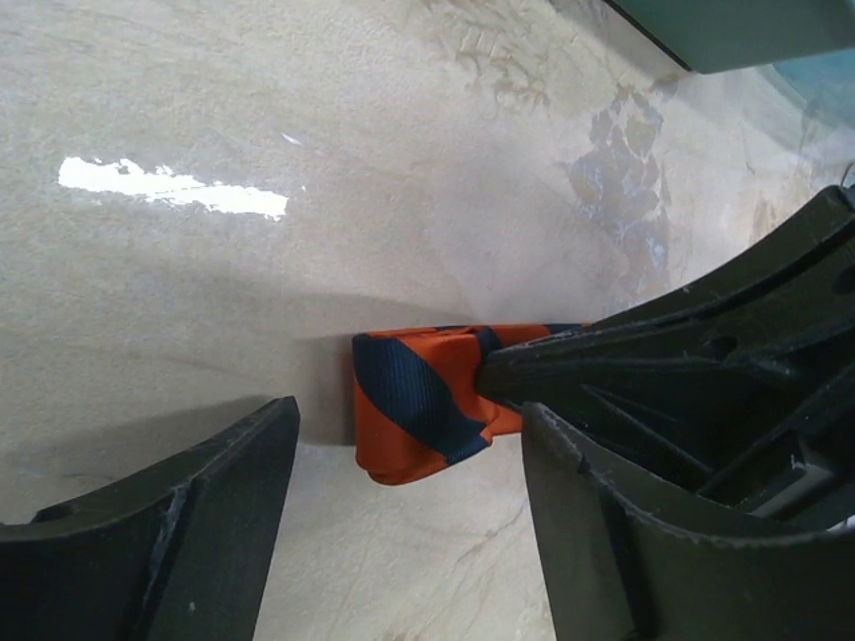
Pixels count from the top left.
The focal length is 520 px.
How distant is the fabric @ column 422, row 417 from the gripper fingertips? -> 17 millimetres
